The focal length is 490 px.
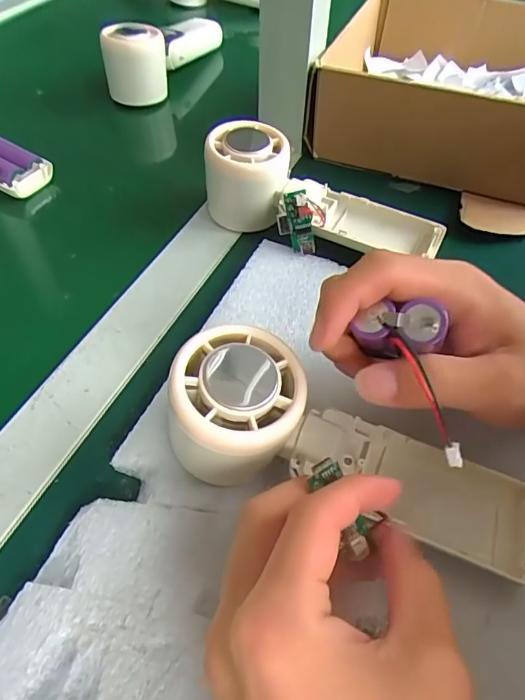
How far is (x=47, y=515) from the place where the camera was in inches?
8.83

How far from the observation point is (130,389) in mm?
266

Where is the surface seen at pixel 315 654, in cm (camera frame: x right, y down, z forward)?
(1.4, 7.9, 12.6)

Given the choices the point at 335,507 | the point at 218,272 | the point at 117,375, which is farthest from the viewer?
the point at 218,272

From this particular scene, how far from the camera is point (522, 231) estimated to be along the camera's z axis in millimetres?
345

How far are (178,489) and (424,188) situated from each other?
0.30 m

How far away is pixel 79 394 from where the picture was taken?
263 millimetres

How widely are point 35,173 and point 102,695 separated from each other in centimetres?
34.8

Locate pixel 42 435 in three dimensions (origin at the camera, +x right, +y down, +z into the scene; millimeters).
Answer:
(-112, 44, 248)

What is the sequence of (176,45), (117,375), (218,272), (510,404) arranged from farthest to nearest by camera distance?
(176,45), (218,272), (117,375), (510,404)

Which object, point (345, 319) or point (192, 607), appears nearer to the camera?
point (345, 319)

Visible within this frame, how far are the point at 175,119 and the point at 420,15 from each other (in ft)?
0.87

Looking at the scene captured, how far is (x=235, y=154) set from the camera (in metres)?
0.31

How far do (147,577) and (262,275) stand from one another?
0.18 meters

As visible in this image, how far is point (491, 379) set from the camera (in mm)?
180

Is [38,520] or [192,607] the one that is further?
[38,520]

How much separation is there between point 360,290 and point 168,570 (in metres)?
0.14

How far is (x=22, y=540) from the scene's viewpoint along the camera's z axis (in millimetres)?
218

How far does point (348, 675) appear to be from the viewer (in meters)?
0.12

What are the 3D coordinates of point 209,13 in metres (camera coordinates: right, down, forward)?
(-0.070, -0.444, 0.640)

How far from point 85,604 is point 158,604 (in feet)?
0.09

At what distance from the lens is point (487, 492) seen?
0.21m

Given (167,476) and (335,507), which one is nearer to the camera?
(335,507)
